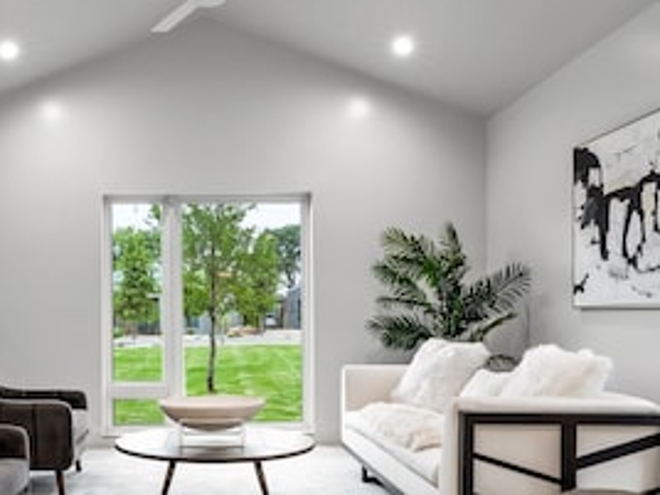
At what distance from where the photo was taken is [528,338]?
614cm

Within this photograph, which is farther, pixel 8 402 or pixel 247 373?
pixel 247 373

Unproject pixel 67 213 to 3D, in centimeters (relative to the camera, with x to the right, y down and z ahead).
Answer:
(-211, -28, 619)

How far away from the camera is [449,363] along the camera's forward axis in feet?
16.4

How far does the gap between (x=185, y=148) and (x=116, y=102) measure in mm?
666

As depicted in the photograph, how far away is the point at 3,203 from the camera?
6.12m

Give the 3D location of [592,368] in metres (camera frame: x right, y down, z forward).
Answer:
(1.11, 0.53, 3.56)

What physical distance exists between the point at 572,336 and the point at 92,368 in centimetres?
355

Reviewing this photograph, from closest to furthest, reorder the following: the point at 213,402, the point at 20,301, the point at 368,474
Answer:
1. the point at 213,402
2. the point at 368,474
3. the point at 20,301

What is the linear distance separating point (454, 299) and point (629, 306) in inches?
65.7

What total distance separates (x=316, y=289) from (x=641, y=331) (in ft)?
8.52

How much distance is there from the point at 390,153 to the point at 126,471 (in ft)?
10.9

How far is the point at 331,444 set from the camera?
635 centimetres

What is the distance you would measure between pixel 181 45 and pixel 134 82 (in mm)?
484

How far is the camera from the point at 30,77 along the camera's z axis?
6.13m

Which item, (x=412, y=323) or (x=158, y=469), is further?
(x=412, y=323)

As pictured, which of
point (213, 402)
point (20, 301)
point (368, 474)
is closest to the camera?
point (213, 402)

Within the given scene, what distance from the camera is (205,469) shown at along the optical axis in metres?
5.16

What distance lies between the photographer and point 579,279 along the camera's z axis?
5.29 m

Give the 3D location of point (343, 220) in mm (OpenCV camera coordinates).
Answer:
(85, -203, 6538)

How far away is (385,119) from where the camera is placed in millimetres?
6695

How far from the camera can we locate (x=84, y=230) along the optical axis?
20.3ft
